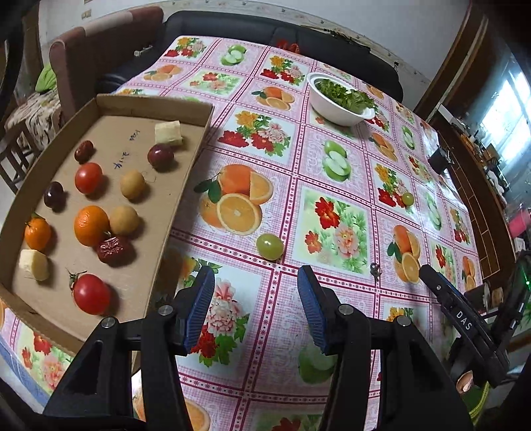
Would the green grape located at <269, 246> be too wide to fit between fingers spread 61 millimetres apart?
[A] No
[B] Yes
[A] No
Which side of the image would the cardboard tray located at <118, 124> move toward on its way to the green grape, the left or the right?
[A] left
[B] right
[B] right
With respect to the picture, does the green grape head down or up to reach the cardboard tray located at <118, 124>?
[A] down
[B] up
[B] up
